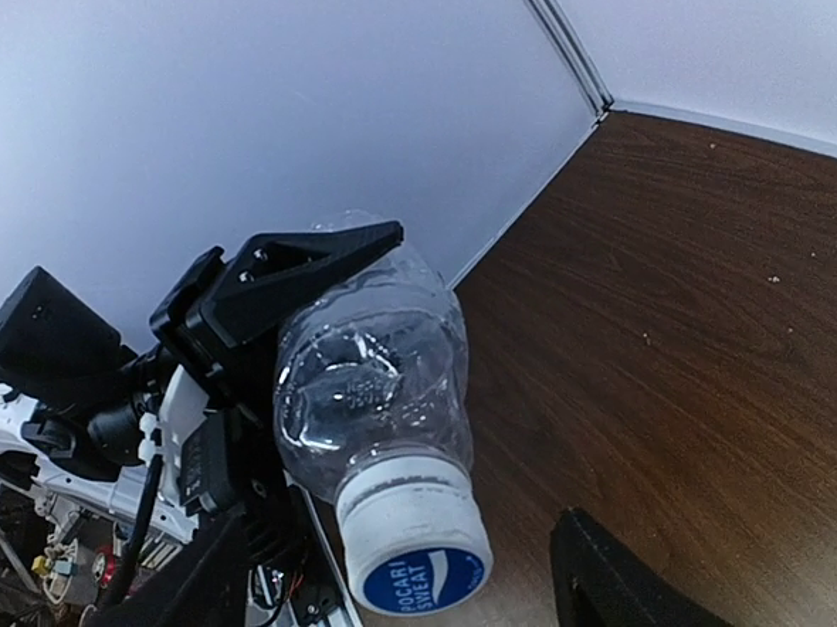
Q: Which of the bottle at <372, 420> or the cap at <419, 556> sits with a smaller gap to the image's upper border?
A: the bottle
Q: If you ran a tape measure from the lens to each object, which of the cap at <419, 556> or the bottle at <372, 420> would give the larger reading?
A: the bottle
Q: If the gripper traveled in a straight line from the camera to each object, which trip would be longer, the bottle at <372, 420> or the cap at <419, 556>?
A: the bottle
